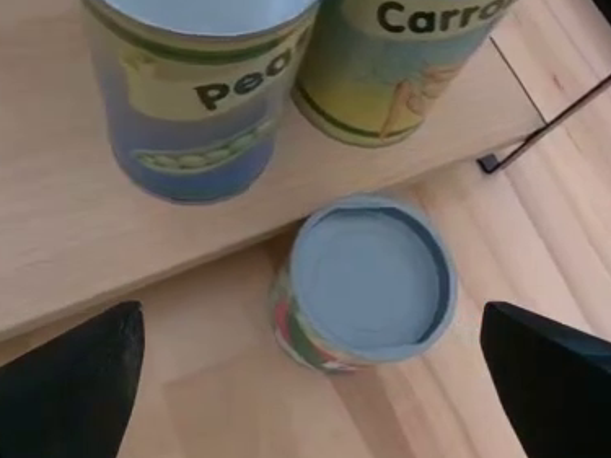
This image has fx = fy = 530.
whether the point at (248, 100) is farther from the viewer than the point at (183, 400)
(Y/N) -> N
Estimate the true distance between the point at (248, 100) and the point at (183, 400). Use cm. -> approximately 13.5cm
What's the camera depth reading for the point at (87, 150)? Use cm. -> approximately 20.4cm
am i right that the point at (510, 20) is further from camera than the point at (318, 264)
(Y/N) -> Y
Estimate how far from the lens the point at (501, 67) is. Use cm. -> approximately 26.4cm
